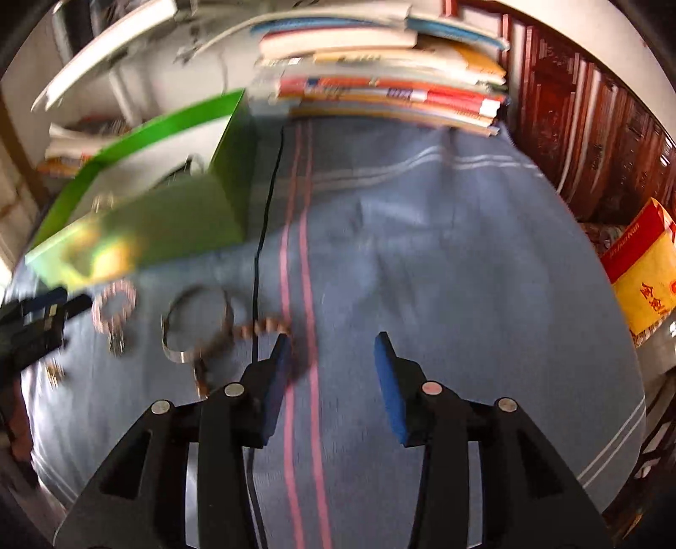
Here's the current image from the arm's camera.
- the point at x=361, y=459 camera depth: 107 millimetres
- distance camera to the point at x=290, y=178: 238 millimetres
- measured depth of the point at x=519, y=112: 410 millimetres
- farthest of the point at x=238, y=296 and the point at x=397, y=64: the point at x=397, y=64
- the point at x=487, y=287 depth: 158 millimetres
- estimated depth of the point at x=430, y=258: 175 millimetres
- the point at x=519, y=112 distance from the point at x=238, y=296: 687 millimetres
